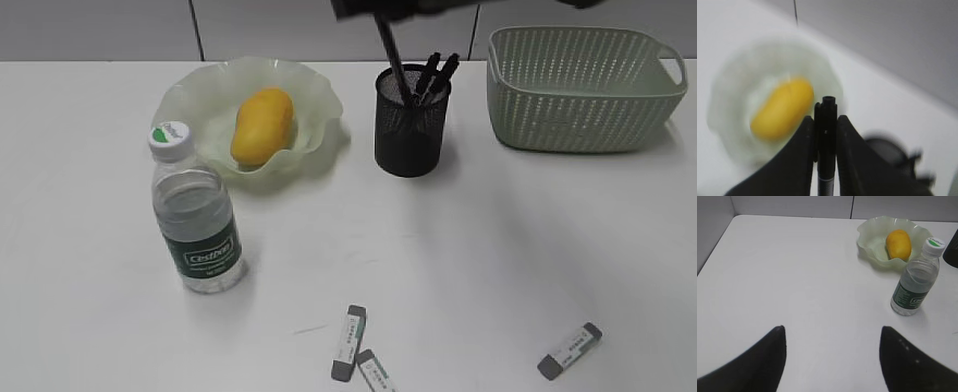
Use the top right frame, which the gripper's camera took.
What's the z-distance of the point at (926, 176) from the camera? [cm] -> 35.0 cm.
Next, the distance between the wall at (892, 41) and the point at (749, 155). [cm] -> 31.4 cm.
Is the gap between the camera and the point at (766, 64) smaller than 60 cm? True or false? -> True.
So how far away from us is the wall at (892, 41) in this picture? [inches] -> 14.0 in.
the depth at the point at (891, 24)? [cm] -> 33.8 cm.
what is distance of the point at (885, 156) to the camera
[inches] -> 14.3 in.
